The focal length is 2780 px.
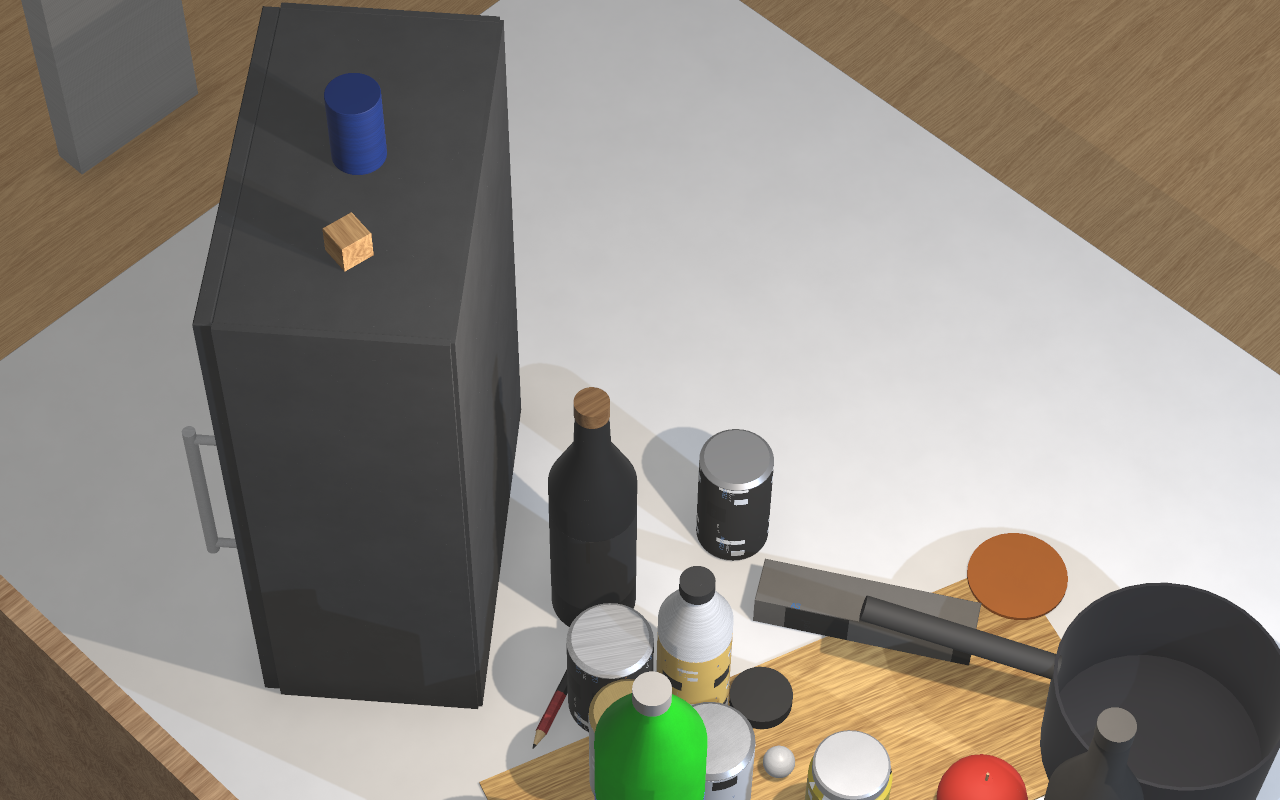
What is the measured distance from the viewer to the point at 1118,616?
2.408m

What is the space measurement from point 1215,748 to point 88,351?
1.114 meters

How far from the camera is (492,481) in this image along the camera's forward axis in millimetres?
2382

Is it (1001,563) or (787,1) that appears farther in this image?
(787,1)

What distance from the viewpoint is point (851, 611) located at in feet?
8.045

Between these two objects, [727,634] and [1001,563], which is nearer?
[727,634]

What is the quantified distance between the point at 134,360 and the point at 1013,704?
89.3 cm

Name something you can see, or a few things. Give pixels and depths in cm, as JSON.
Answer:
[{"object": "pot", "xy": [1152, 671], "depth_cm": 245.7}, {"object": "box", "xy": [842, 606], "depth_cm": 245.5}]

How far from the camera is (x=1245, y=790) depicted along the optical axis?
2.302 meters

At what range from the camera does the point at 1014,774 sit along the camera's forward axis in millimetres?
2331

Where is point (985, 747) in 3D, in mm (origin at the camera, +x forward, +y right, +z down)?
(2415, 300, 302)

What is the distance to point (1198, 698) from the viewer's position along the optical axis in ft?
8.009

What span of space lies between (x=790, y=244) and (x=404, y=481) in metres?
0.712

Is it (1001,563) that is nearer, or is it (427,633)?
(427,633)

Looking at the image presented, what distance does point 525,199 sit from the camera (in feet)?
9.117

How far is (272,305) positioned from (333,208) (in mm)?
100

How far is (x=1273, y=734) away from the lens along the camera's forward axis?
236.6 cm

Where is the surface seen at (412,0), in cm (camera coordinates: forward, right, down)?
(382.2, -31.3, -54.9)
